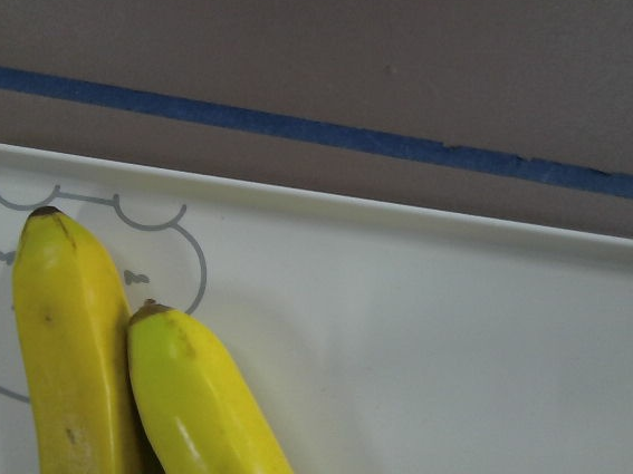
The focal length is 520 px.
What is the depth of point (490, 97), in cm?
21.8
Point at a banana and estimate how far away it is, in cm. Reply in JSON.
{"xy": [204, 424], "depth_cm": 16.5}
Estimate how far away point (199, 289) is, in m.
0.209
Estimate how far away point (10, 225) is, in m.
0.217
